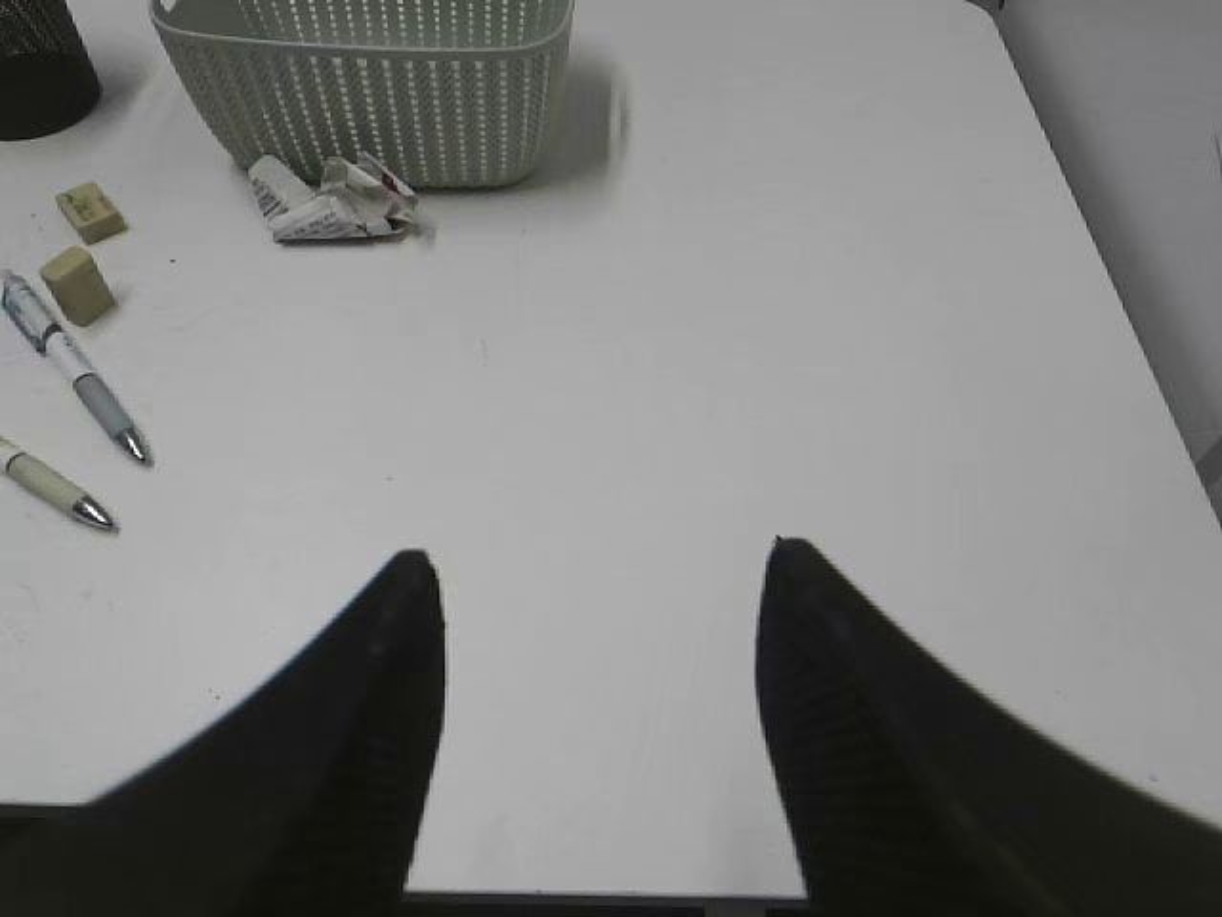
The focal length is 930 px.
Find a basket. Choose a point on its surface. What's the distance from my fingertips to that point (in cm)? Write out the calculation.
Where the fingertips would meet: pixel (606, 620), depth: about 12.1 cm
Basket: pixel (361, 86), depth: about 46.1 cm
Ahead = object depth - fingertip depth = 46.1 - 12.1 = 34.0 cm
Right of the fingertips: about -12.3 cm
Down from the fingertips: about -19.0 cm
Straight-line distance = sqrt(ahead^2 + right^2 + down^2) = sqrt(34.0^2 + (-12.3)^2 + (-19.0)^2) = 40.8 cm
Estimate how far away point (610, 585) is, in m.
0.372
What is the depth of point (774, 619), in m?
0.111
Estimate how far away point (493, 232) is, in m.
0.503
